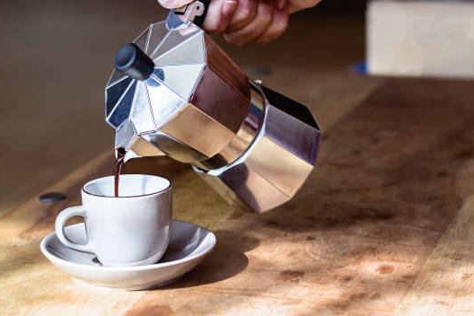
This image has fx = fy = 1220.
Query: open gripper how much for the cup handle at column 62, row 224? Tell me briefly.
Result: Around 2.3 centimetres across.
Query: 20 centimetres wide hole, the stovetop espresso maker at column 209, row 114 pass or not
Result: yes
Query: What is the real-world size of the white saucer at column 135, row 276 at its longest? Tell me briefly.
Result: Roughly 10.8 centimetres at its longest.
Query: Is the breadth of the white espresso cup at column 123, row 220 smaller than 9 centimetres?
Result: yes
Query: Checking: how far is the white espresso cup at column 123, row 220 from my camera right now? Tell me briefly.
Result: About 80.1 centimetres.
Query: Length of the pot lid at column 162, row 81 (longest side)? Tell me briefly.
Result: It's 8.8 centimetres long.
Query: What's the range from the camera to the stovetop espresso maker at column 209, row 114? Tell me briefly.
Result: It's about 82.1 centimetres away.
